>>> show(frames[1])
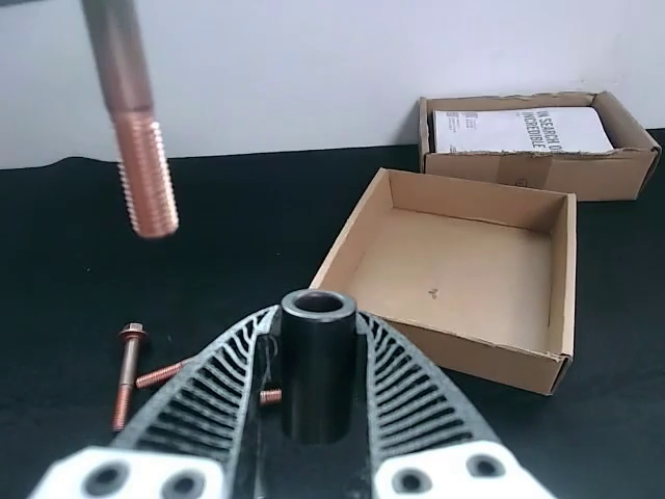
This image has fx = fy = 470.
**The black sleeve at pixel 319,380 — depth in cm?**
approx. 12 cm

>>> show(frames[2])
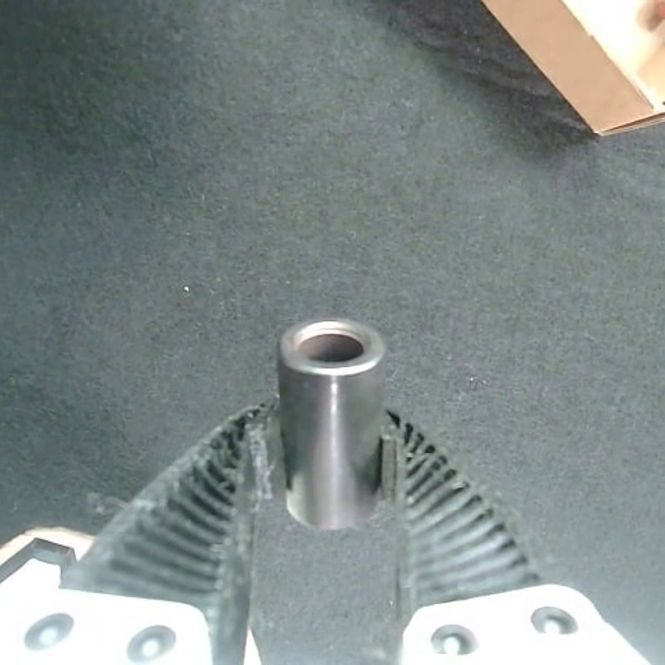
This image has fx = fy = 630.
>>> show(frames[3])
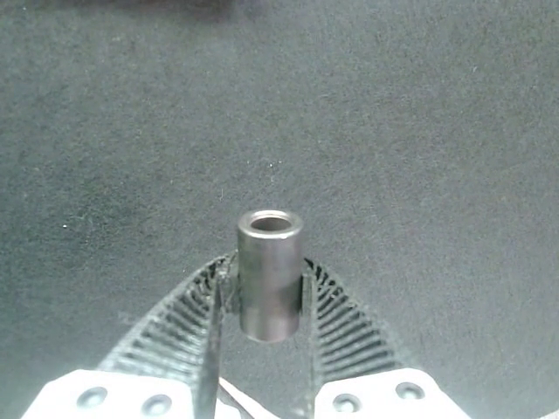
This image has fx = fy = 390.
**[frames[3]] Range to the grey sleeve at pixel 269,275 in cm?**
approx. 12 cm

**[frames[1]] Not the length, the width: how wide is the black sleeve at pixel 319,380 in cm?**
approx. 2 cm

